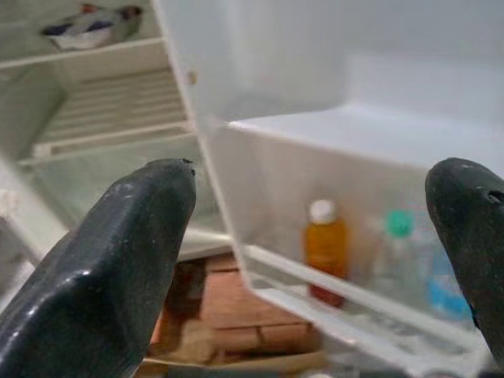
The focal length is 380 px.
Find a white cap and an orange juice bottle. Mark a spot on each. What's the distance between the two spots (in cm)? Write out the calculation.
White cap: at (324, 211), depth: about 50.2 cm
Orange juice bottle: at (326, 237), depth: about 52.4 cm
Gap in the image plane: about 4.0 cm
Depth gap = 52.4 - 50.2 = 2.2 cm
Distance = sqrt(gap in the image plane^2 + depth gap^2) = sqrt(4.0^2 + 2.2^2) = 4.6 cm
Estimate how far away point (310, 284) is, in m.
0.591
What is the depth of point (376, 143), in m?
0.367
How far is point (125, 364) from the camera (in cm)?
6.7
